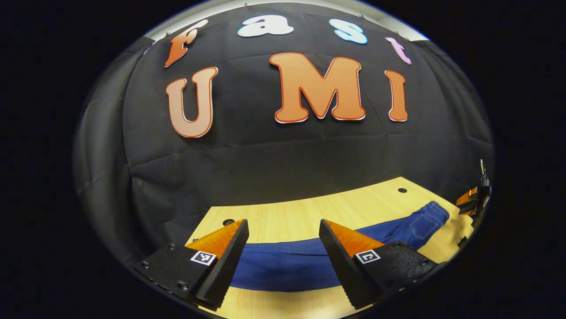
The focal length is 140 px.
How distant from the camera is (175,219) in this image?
604 millimetres

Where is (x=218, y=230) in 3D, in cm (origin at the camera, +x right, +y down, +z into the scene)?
(-6.2, 7.5, 11.1)

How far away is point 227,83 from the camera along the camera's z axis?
0.413 meters

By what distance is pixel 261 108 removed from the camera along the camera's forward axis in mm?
467

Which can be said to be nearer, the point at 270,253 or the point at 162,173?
the point at 270,253

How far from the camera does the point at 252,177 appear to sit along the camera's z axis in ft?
1.944

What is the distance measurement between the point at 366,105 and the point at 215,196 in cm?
83.2

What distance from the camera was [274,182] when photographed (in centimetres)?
60.5

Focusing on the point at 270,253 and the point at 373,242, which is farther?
the point at 270,253

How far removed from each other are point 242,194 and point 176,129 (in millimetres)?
466

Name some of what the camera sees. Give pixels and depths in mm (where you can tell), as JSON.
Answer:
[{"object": "jeans", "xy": [305, 262]}, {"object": "wooden desk", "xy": [283, 217], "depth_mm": 541}]

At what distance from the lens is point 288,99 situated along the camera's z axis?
0.453m

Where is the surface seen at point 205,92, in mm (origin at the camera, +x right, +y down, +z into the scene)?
(-287, -294, 411)

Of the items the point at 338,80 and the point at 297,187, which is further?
the point at 297,187

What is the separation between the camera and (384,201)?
421 mm

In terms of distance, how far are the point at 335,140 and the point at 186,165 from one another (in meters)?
0.671

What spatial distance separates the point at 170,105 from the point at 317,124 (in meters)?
0.654

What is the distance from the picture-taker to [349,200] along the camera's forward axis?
20.61 inches
